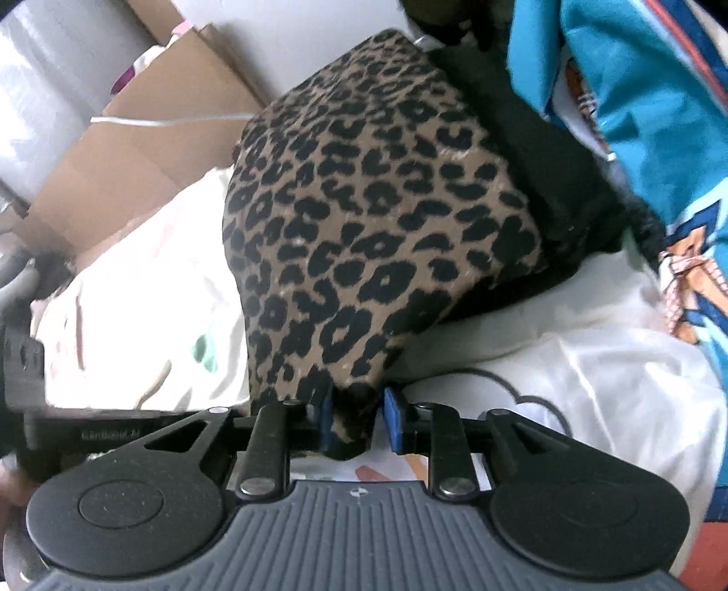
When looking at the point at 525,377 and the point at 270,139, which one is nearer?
the point at 525,377

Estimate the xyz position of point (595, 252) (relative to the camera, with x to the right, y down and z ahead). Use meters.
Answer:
(0.148, -0.033, 0.175)

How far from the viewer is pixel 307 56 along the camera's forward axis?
12.74 inches

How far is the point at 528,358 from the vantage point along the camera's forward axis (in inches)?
6.41

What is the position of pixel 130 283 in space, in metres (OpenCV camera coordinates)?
(-0.299, -0.027, 0.364)

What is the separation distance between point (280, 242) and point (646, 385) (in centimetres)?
22.4

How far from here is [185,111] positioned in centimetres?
35.5

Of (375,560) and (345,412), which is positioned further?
(345,412)

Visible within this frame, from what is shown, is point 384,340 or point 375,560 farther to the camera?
point 384,340

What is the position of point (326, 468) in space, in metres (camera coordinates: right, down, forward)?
(-0.020, 0.090, 0.171)

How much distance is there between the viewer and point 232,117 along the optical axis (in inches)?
14.54

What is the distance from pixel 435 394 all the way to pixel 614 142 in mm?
212

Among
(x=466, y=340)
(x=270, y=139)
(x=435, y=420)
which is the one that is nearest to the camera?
(x=435, y=420)

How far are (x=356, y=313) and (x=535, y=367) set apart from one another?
98mm

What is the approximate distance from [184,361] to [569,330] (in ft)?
0.93

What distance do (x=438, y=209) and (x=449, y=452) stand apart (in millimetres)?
129

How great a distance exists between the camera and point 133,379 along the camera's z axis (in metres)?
0.28

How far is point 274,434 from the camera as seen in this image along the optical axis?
2.83 inches

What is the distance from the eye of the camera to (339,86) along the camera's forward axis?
24.2cm

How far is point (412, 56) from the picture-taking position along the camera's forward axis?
237 mm

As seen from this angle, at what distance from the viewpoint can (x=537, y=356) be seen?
0.16 metres

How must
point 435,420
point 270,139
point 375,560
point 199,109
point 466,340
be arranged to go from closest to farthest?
point 375,560, point 435,420, point 466,340, point 270,139, point 199,109

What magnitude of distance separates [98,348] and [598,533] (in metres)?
0.47
